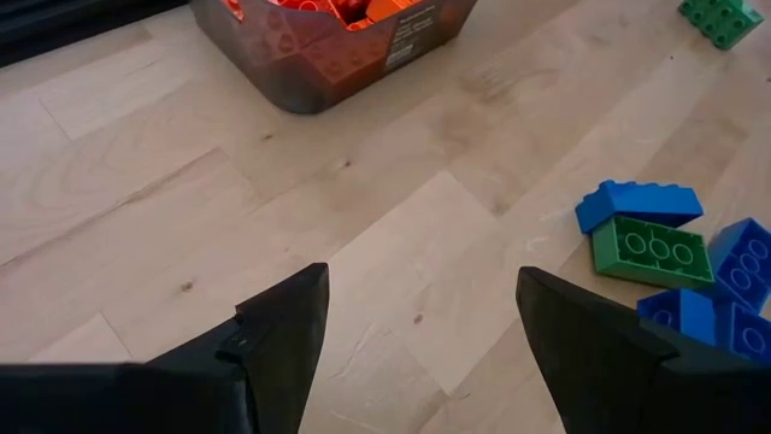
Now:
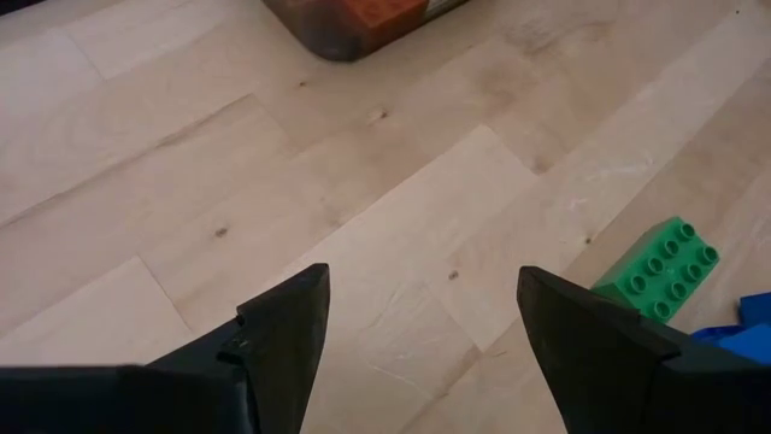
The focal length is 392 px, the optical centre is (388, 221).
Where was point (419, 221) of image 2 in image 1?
[383, 266]
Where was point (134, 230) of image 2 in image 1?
[97, 289]
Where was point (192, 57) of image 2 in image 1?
[159, 114]
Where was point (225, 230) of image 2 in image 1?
[191, 285]
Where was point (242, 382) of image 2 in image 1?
on the gripper
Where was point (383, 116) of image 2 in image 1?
[347, 165]
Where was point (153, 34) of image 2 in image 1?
[121, 93]
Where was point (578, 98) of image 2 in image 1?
[532, 141]
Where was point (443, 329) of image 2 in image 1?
[409, 374]
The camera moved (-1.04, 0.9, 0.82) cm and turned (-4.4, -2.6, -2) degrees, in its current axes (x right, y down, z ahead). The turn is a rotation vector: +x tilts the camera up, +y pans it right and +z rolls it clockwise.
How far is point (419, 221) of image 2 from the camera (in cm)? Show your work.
In image 1: (383, 266)
Lens distortion: small
Corrected for the turn = (383, 266) rotated by (4.4, 2.6, 2) degrees = (400, 236)
Disparity in x = 400 − 419 = -19 px
Pixels from centre = 400 − 388 = 12 px
Depth = (focal length × move right − pixels from centre × move ahead) / disparity = (392 × (-1.04) − 12 × 0.82) / (-19) = (-407.68 − 9.84) / (-19) = -417.52 / (-19) = 22.0 cm
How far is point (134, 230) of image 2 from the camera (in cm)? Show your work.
In image 1: (97, 289)
Lens distortion: small
Corrected for the turn = (97, 289) rotated by (4.4, 2.6, 2) degrees = (125, 247)
Disparity in y = 247 − 230 = 17 px
Pixels from centre = 247 − 221 = 26 px
Depth = (focal length × move down − pixels from centre × move ahead) / disparity = (392 × 0.9 − 26 × 0.82) / 17 = (352.8 − 21.32) / 17 = 331.48 / 17 = 19.5 cm
